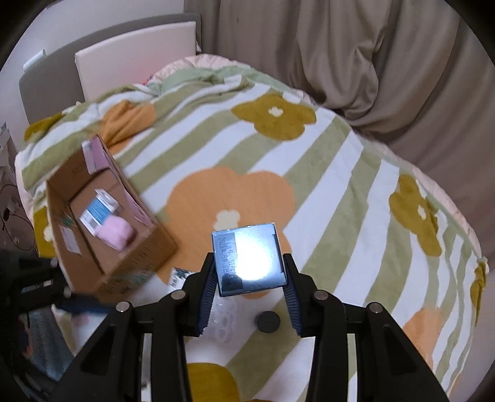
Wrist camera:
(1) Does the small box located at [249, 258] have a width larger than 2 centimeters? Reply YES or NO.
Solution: YES
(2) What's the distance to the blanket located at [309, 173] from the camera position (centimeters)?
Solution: Maybe 42.6 centimeters.
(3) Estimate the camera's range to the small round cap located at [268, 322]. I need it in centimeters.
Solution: I'd estimate 24.2 centimeters.
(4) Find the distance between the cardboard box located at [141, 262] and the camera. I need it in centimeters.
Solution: Roughly 23.1 centimeters from the viewpoint.
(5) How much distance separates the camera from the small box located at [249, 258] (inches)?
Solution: It's about 3.9 inches away.
